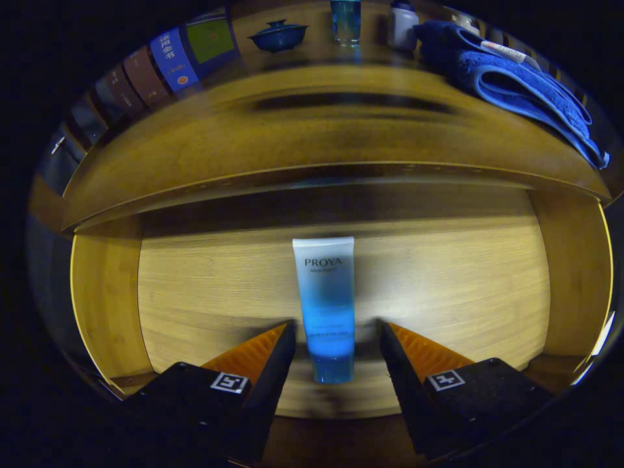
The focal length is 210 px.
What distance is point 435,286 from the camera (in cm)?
14.3

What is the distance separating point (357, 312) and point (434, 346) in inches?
2.66

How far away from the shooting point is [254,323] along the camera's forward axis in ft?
0.515

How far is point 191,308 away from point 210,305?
0.025 metres

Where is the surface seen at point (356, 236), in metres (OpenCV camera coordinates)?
(0.033, 0.002, 0.156)

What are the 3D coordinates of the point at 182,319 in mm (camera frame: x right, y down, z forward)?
(-133, 94, 167)

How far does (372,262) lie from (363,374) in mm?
112

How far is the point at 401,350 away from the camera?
0.090 m

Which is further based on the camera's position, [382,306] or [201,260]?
[201,260]

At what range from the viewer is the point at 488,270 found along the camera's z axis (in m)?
0.140

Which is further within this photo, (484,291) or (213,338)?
(213,338)

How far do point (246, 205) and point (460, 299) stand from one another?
0.202 m

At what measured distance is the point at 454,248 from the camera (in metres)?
0.148

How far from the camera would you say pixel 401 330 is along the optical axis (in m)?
0.116

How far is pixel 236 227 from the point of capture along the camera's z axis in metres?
0.170

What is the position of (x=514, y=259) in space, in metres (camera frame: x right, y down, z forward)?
(0.198, 0.027, 0.137)

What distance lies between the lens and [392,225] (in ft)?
0.511

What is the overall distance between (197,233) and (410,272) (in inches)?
7.27

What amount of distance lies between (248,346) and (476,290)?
18.4cm

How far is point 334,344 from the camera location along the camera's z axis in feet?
0.383
